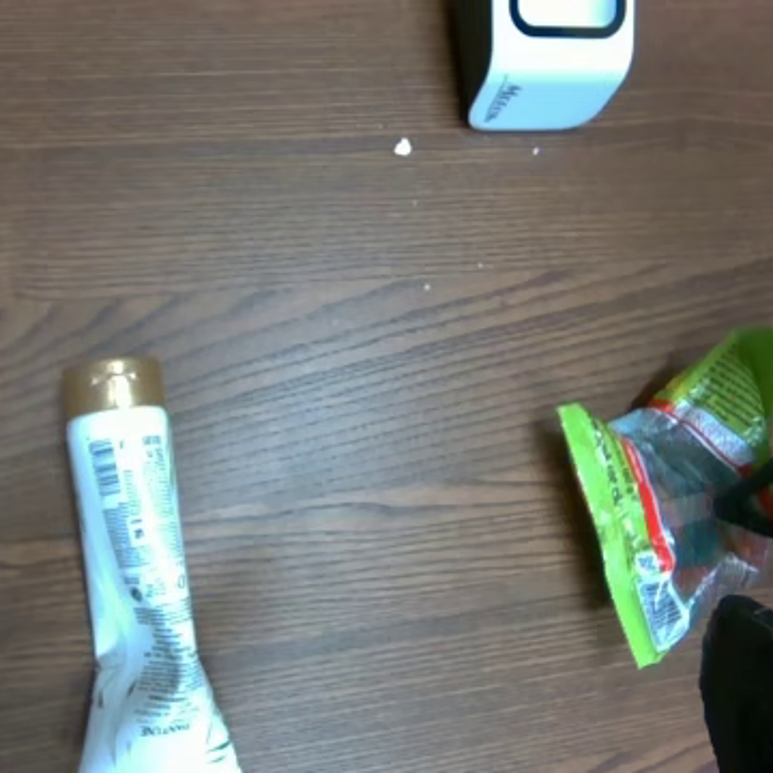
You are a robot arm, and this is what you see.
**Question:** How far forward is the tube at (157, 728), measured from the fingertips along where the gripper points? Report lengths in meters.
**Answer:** 0.137

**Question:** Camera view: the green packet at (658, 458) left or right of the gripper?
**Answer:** right

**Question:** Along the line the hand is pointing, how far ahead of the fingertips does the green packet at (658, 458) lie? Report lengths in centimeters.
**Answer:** 26.4

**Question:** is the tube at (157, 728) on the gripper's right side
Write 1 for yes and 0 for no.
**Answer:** 0

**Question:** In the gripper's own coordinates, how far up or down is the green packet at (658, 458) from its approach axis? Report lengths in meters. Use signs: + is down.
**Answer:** 0.135

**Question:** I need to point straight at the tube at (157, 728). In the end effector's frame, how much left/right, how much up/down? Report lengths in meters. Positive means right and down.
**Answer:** [-0.073, 0.196]

